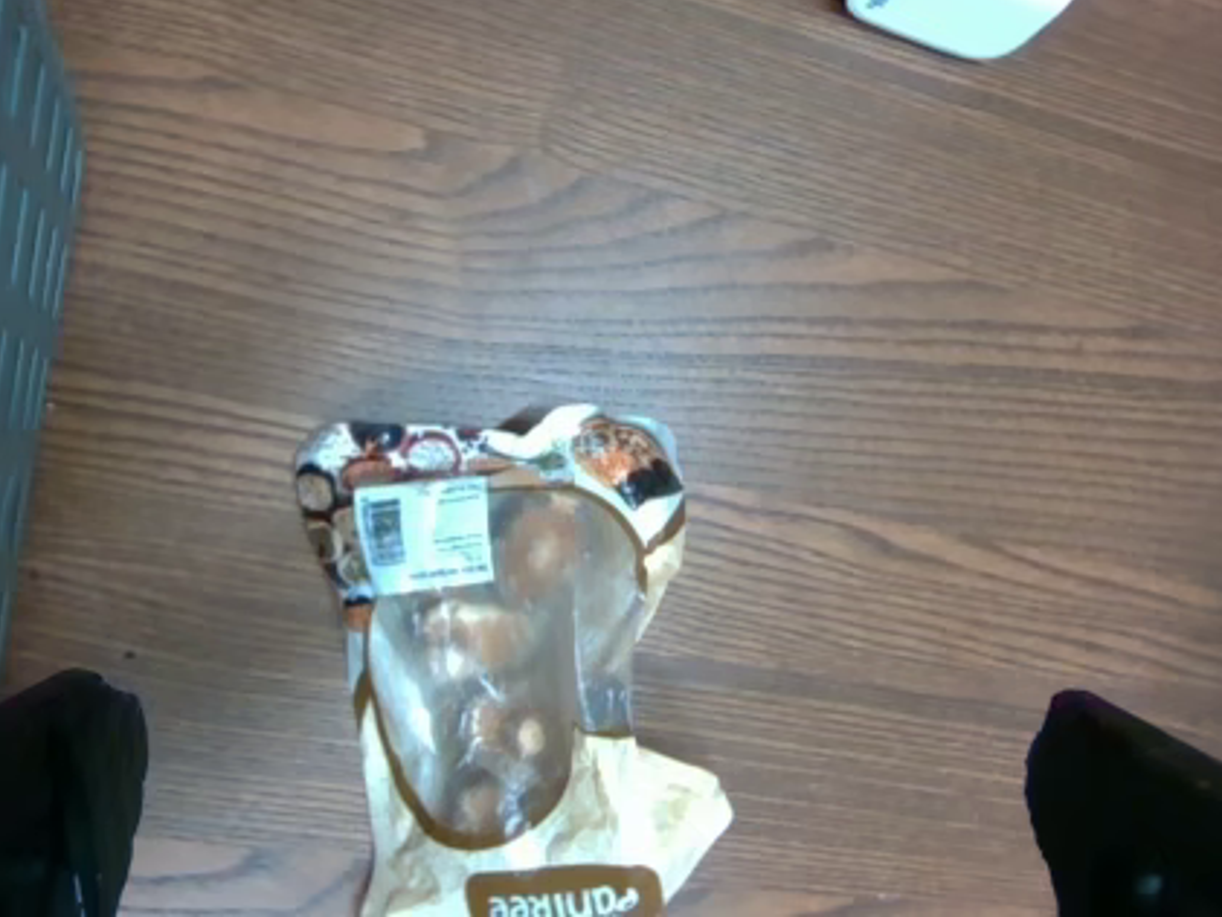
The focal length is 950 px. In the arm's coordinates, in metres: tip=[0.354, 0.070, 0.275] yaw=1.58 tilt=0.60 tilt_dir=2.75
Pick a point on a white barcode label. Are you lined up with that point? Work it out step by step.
White barcode label: pixel (422, 520)
Where the gripper would land if lowered straight down: (392, 552)
Offset right in the picture ~ 0.010 m
Offset up in the picture ~ 0.012 m
Picture right, in the arm's axes = (cos(yaw), sin(yaw)) = (cos(1.58), sin(1.58)) = (-0.009, 1.000)
Picture up, in the arm's axes = (-sin(yaw), cos(yaw)) = (-1.000, -0.009)
Move = offset right * picture right + offset up * picture up = 0.010 * (-0.009, 1.000) + 0.012 * (-1.000, -0.009) = (-0.012, 0.010) m
Target = tip + move = (0.354, 0.070) + (-0.012, 0.010) = (0.342, 0.080) m
Distance to move = sqrt((-0.012)**2 + 0.010**2) = 0.016 m
Lined up (within 0.02 m)? 0.016 < 0.02, so yes
